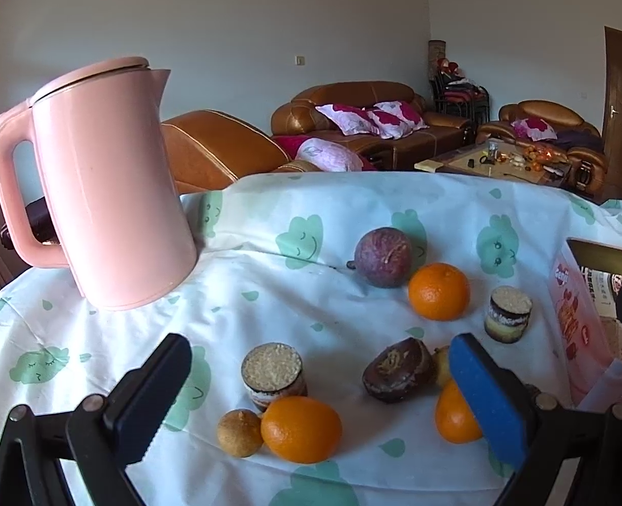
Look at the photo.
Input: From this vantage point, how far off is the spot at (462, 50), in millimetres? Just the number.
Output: 3316
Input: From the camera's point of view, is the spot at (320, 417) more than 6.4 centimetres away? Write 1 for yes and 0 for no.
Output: 1
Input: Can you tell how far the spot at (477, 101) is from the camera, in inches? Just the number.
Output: 127.5
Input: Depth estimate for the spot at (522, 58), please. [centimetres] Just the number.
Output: 276.8
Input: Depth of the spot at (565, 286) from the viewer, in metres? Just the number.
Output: 0.189
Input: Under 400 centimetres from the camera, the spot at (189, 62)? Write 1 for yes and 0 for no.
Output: 1
